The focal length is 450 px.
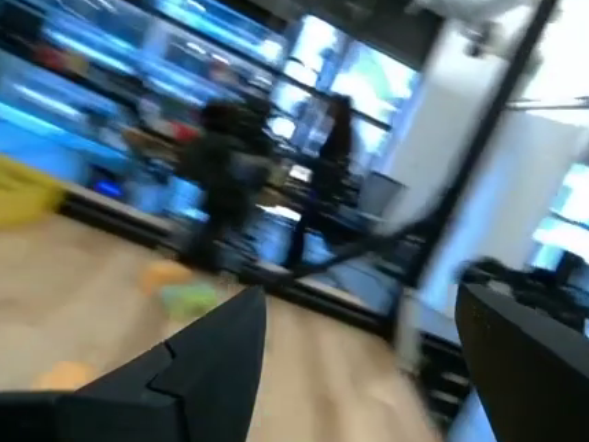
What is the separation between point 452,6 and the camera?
380.0 cm

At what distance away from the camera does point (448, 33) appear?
4.10 metres

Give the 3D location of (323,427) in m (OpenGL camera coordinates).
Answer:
(0.031, -0.221, -0.470)

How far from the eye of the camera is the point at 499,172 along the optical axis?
13.816 ft

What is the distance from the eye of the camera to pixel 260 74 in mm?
4137

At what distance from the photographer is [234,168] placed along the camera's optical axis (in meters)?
0.60

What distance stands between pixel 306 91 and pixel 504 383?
4.26m

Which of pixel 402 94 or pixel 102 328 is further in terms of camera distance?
pixel 402 94

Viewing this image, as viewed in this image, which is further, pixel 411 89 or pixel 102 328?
pixel 411 89

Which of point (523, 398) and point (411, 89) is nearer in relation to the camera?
point (523, 398)

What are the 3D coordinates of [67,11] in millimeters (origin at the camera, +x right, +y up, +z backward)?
(-2002, 1857, -4062)

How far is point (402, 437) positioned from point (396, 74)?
4080 millimetres

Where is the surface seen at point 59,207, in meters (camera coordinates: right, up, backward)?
(-0.376, 0.021, -0.734)

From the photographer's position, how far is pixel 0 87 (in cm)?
419.5

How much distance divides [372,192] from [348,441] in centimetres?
361.8

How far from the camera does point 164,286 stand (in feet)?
1.96

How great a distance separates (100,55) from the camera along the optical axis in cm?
411.4

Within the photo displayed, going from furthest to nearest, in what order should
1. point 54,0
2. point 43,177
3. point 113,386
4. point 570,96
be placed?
point 54,0, point 570,96, point 43,177, point 113,386

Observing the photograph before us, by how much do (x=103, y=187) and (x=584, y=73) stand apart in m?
3.65

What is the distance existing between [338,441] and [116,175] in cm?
267.2

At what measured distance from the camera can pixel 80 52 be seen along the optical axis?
4.12 metres

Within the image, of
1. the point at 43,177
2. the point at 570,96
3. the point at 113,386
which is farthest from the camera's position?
the point at 570,96

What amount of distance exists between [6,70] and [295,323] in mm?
4594
